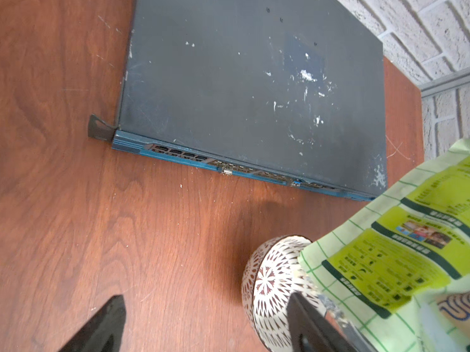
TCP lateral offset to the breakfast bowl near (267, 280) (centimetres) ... 7 to the right
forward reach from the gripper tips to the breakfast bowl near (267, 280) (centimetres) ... 11
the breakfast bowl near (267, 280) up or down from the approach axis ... down
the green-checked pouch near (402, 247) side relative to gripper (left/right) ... right
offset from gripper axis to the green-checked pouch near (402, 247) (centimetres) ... 17 to the right, 5 down
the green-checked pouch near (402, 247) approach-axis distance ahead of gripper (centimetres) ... 8
